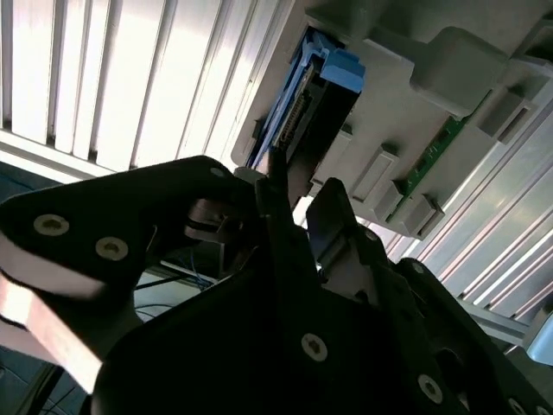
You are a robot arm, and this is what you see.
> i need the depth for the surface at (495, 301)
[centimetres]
40.9 cm
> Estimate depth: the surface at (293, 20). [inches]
10.1 in
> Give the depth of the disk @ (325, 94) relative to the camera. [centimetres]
13.8 cm
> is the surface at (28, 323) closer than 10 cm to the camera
yep
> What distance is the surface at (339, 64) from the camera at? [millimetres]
126 mm
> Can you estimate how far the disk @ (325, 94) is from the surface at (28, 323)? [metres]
0.121 m
